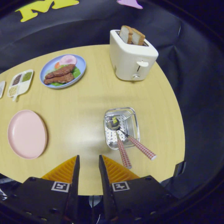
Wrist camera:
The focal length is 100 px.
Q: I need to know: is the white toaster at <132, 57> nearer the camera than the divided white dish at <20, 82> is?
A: Yes
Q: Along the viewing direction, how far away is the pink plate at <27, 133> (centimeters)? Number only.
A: 26.9
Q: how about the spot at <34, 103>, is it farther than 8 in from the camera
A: Yes
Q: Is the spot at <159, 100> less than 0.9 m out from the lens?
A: Yes
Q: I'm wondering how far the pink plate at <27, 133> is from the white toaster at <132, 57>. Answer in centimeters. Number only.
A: 46.9
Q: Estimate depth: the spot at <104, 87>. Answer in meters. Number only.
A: 0.369
